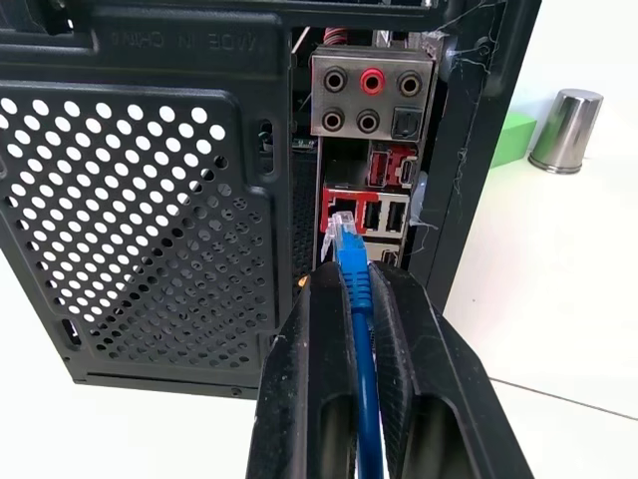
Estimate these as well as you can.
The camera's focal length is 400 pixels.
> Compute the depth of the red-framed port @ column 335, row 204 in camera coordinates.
0.143 m
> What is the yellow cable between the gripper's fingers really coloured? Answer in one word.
Blue
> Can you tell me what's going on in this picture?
A black gripper holds a cable with a clear plug in front of the ports on the back of a black computer case.
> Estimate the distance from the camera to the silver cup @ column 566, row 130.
0.436 m
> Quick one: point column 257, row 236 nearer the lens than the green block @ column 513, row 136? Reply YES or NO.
YES
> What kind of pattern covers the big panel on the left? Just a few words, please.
Rows of round holes
